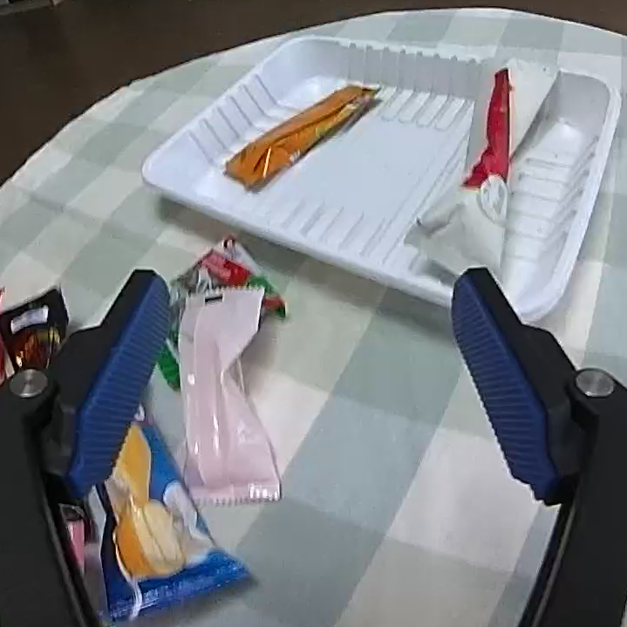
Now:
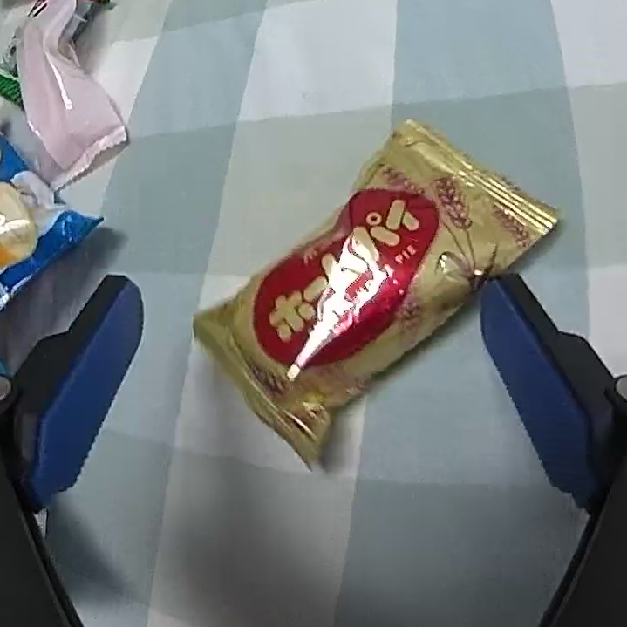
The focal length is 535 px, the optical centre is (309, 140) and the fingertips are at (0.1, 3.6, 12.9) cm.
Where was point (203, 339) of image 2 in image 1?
out of view
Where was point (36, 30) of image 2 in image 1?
[209, 336]
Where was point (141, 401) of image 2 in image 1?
out of view
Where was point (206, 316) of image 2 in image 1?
out of view
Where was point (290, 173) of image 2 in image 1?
[414, 596]
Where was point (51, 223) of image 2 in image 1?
[199, 559]
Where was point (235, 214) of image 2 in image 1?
[359, 609]
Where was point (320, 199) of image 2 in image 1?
[431, 624]
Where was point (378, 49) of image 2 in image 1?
[523, 521]
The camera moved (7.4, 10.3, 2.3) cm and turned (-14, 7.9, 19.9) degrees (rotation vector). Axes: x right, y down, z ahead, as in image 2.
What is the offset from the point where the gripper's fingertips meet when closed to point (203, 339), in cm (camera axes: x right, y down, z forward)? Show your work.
In image 1: out of view, so can't triangulate
Depth by eye ≈ 13.4 cm
Right of the camera ≈ -2.8 cm
Down from the camera ≈ 5.3 cm
From the fingertips = (right, down, depth) - fingertips = (-2.8, 5.3, 13.4) - (0.1, 3.6, 12.9) = (-2.9, 1.7, 0.5) cm
Would the fingertips close on that exact spot? maybe
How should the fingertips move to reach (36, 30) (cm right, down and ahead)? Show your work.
In image 1: (209, 336)
Lens distortion: too large to triangulate
Depth by eye ≈ 23.1 cm
Right of the camera ≈ -13.2 cm
Down from the camera ≈ -5.4 cm
From the fingertips = (right, down, depth) - fingertips = (-13.2, -5.4, 23.1) - (0.1, 3.6, 12.9) = (-13.3, -9.0, 10.2) cm
Would the fingertips close on that exact spot? no
